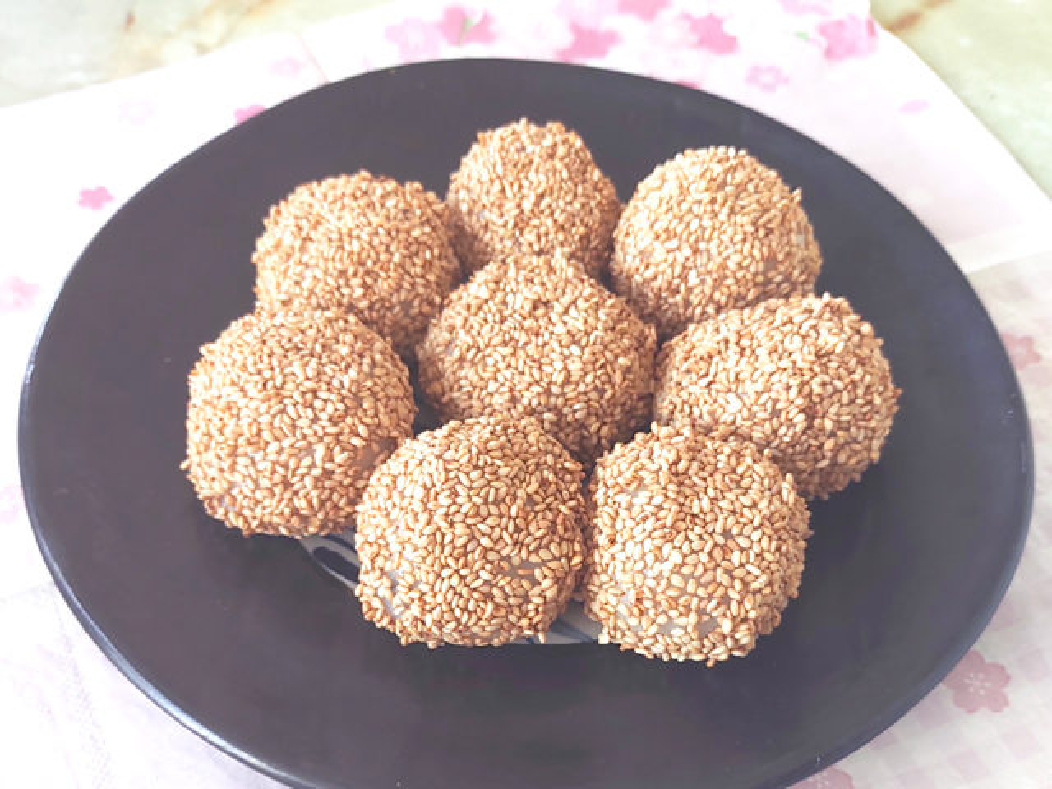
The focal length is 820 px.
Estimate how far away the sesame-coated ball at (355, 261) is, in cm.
22.4
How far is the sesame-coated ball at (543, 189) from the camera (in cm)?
24.6
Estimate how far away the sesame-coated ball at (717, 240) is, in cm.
23.6
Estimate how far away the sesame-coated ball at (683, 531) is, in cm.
17.7
